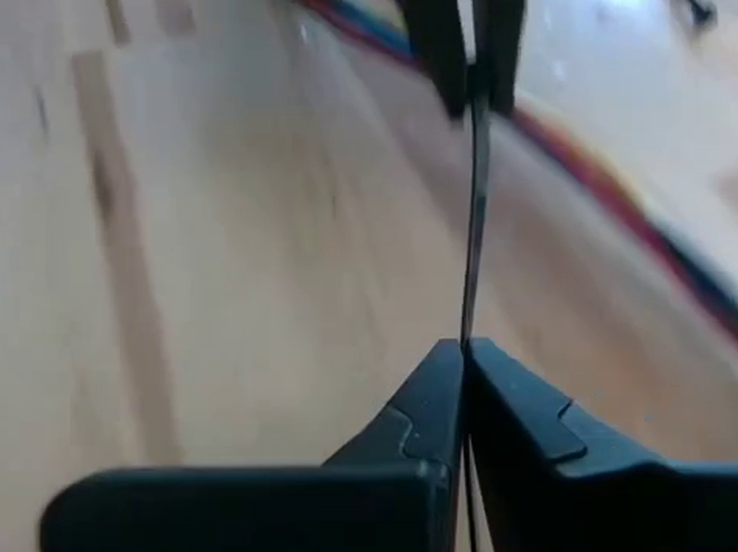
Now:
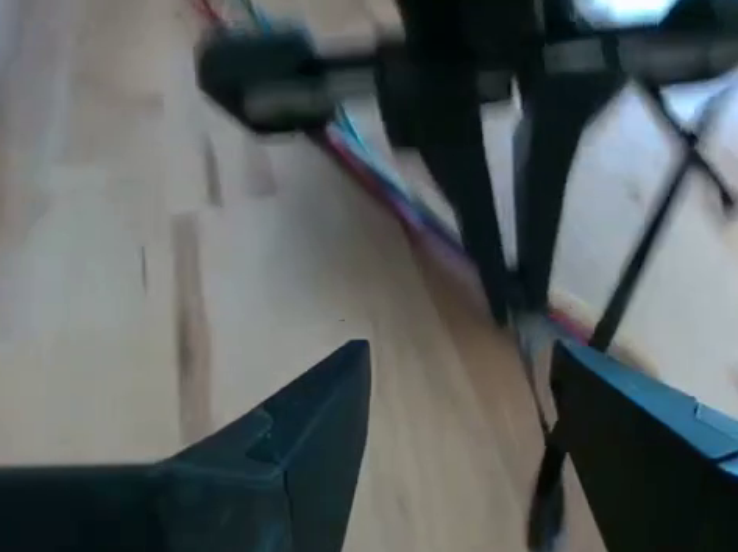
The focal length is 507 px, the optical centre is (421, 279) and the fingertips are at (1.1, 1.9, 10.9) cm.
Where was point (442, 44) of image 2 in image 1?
out of view
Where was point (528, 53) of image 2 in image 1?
out of view
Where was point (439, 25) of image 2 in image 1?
out of view
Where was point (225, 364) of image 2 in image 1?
[152, 200]
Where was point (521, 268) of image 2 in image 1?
[483, 60]
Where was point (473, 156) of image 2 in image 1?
out of view
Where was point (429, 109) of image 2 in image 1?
out of view
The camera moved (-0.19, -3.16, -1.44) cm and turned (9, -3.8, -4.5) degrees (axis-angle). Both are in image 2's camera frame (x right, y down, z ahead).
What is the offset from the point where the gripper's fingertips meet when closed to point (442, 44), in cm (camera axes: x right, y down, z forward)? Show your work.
In image 1: out of view, so can't triangulate
Estimated depth: about 14.8 cm
Right of the camera = (x - centre x) * depth / focal length = (442 - 421) * 14.8 / 507 = 0.6 cm
Down from the camera = (y - centre y) * depth / focal length = (44 - 279) * 14.8 / 507 = -6.9 cm
Offset = (right, down, depth) - fingertips = (0.6, -6.9, 14.8) - (1.1, 1.9, 10.9) = (-0.5, -8.8, 3.9) cm
Between the fingers? no
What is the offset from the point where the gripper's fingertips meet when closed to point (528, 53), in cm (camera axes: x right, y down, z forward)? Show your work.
In image 1: out of view, so can't triangulate
Estimated depth: about 15.1 cm
Right of the camera = (x - centre x) * depth / focal length = (528 - 421) * 15.1 / 507 = 3.2 cm
Down from the camera = (y - centre y) * depth / focal length = (53 - 279) * 15.1 / 507 = -6.7 cm
Offset = (right, down, depth) - fingertips = (3.2, -6.7, 15.1) - (1.1, 1.9, 10.9) = (2.1, -8.6, 4.2) cm
Between the fingers? no
